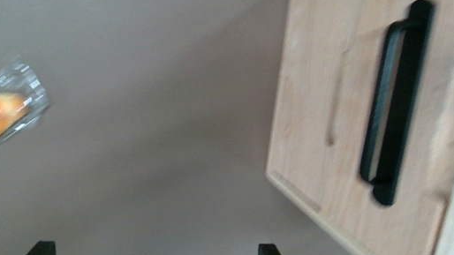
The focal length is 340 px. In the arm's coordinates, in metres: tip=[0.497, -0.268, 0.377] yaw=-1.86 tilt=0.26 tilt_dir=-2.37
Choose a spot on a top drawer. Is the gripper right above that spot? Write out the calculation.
Top drawer: at (334, 94)
Where the gripper would land: (113, 86)
Gap right in the picture ≈ 0.270 m
Gap up in the picture ≈ 0.002 m
Picture right, in the arm's axes = (cos(yaw), sin(yaw)) = (cos(-1.86), sin(-1.86)) = (-0.285, -0.958)
Picture up, in the arm's axes = (-sin(yaw), cos(yaw)) = (0.958, -0.285)
Move = gap right × picture right + gap up × picture up = 0.270 × (-0.285, -0.958) + 0.002 × (0.958, -0.285) = (-0.075, -0.259) m
New position = tip + move = (0.497, -0.268) + (-0.075, -0.259) = (0.422, -0.527) m
Length of the move = √((-0.075)² + (-0.259)²) = 0.270 m
Lined up (within 0.02 m)? 0.270 ≥ 0.02, so no
